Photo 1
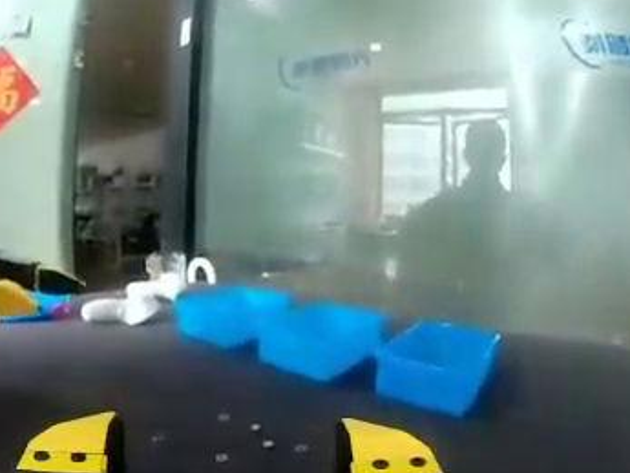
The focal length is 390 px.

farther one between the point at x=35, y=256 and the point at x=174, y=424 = point at x=35, y=256
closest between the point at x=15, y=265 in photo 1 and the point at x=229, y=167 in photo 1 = point at x=15, y=265 in photo 1
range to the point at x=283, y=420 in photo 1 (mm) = 337
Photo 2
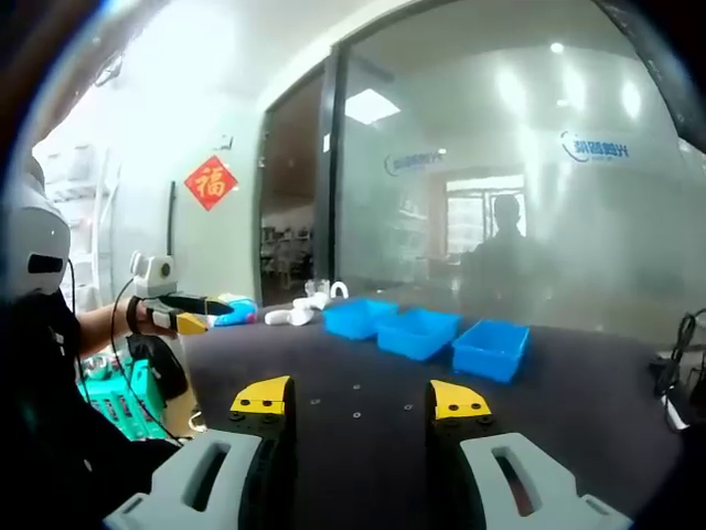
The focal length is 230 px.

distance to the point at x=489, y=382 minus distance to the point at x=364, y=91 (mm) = -554
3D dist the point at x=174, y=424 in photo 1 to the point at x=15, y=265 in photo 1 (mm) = 218
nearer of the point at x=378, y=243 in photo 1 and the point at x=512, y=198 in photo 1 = point at x=512, y=198 in photo 1
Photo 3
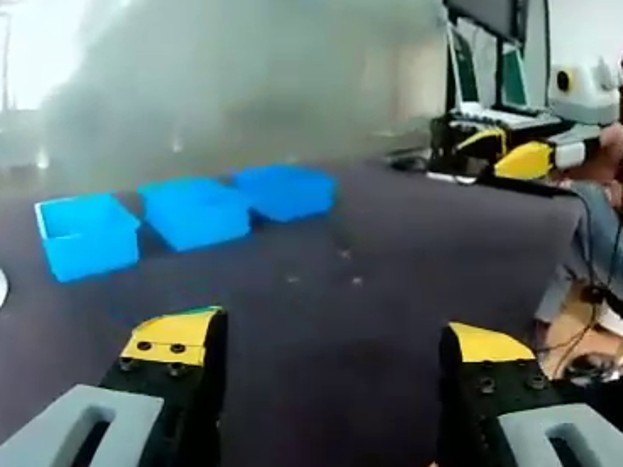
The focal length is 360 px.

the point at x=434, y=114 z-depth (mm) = 1404
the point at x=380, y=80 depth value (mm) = 1107
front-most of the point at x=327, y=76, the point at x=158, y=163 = point at x=158, y=163
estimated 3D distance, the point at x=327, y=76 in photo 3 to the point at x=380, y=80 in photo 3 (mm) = 250
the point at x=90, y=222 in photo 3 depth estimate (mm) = 451
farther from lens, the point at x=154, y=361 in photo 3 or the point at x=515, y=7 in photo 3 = point at x=515, y=7 in photo 3
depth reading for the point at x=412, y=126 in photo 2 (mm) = 731
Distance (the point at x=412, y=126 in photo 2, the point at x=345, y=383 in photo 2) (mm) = 839
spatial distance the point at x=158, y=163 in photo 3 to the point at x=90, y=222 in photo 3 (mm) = 296
